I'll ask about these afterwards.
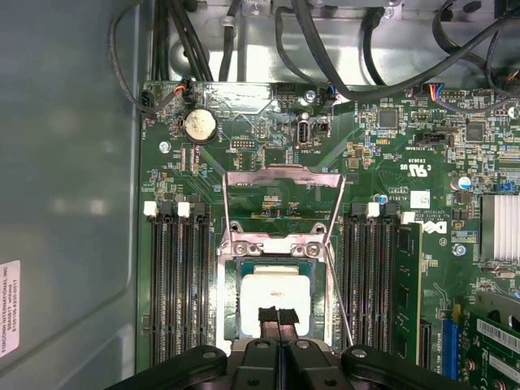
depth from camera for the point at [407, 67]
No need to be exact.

9 in

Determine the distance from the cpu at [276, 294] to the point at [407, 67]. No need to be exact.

7 in

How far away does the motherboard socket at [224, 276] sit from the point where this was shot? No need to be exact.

8 in

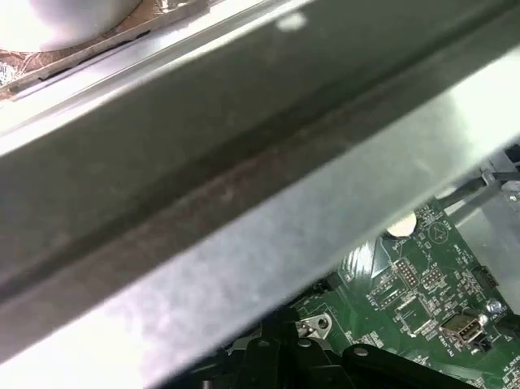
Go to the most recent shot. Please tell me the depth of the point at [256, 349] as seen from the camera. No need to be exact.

4 in

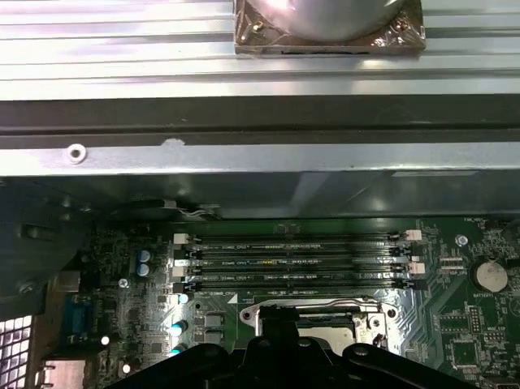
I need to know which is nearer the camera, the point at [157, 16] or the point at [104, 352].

the point at [104, 352]

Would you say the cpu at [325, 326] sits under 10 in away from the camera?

yep

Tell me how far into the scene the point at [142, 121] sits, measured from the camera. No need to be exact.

3 in

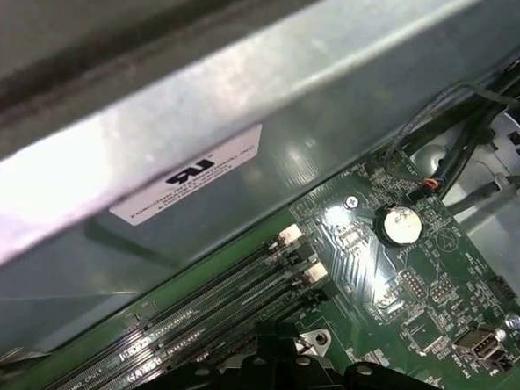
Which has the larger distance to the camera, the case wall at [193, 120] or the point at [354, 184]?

the point at [354, 184]

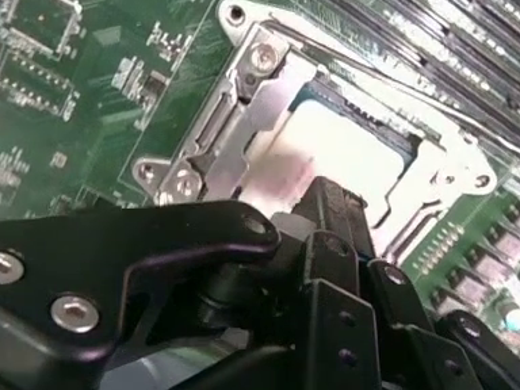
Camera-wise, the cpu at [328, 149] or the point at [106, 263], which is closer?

the point at [106, 263]

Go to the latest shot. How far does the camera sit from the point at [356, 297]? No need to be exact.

4 in

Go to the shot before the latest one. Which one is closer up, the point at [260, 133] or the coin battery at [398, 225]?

the point at [260, 133]

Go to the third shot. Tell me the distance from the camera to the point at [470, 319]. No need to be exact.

8 in

